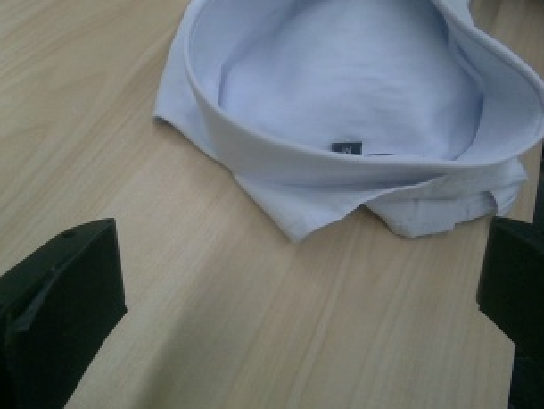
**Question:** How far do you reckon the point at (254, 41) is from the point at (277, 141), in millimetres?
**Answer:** 87

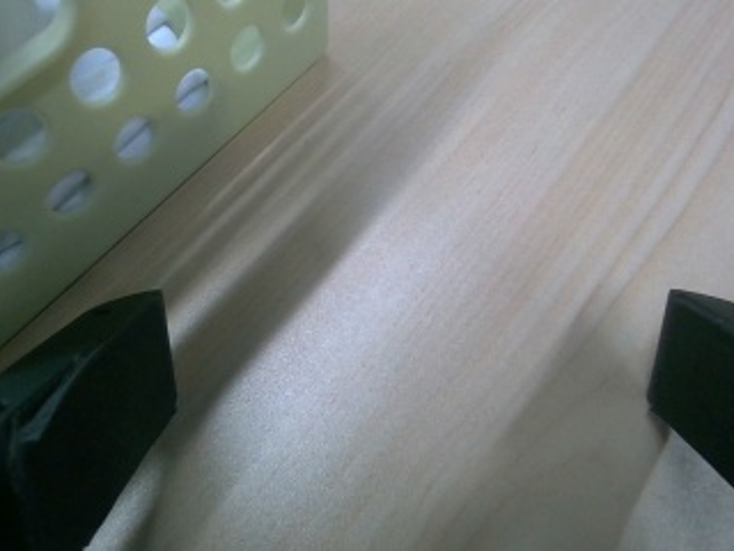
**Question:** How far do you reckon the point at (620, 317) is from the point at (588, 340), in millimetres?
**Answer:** 9

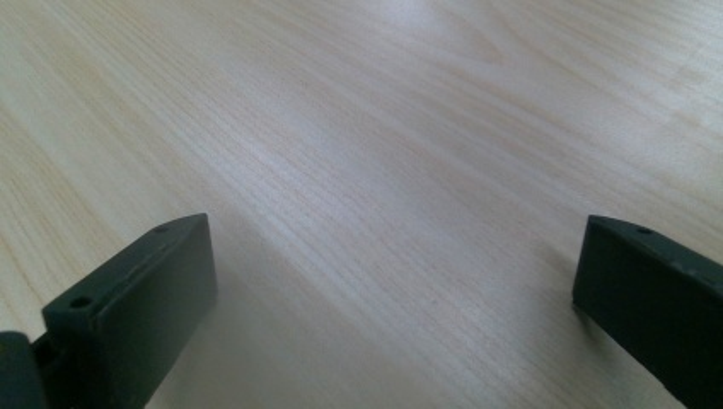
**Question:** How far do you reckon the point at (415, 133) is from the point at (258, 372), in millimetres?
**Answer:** 111

